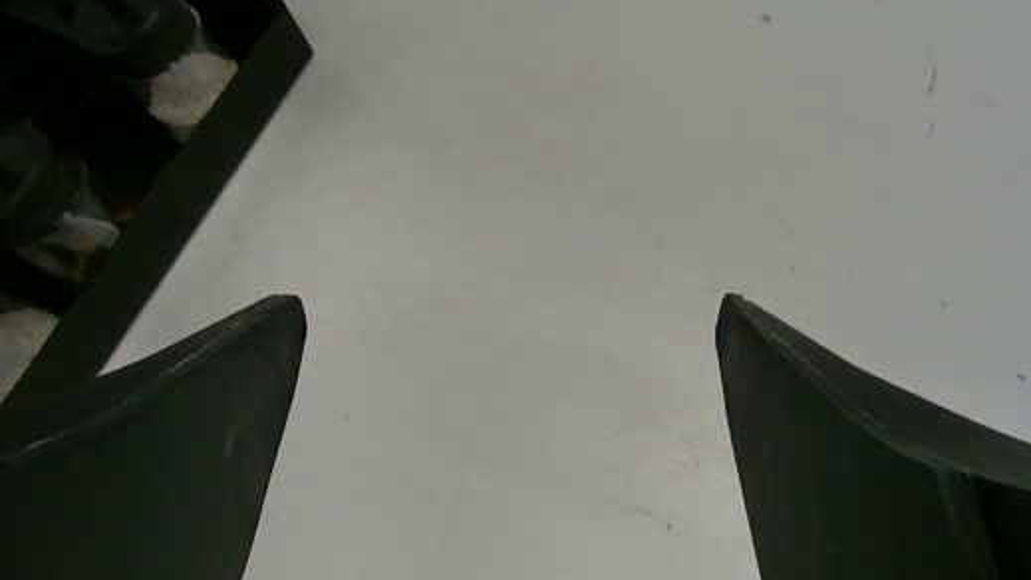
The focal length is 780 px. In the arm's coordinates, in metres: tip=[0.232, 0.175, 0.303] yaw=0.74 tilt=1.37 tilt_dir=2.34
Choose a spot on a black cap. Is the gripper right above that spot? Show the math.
Black cap: at (20, 197)
Spot straight below the gripper: (602, 517)
Error right in the image ≈ -0.287 m
Error up in the image ≈ 0.141 m
Image right, in the arm's axes = (cos(yaw), sin(yaw)) = (cos(0.74), sin(0.74)) = (0.738, 0.674)
Image up, in the arm's axes = (-sin(yaw), cos(yaw)) = (-0.674, 0.738)
Move = error right × image right + error up × image up = -0.287 × (0.738, 0.674) + 0.141 × (-0.674, 0.738) = (-0.307, -0.089) m
Goal = tip + move = (0.232, 0.175) + (-0.307, -0.089) = (-0.075, 0.086) m
Distance to move = √((-0.307)² + (-0.089)²) = 0.320 m
Lined up (within 0.02 m)? 0.320 ≥ 0.02, so no
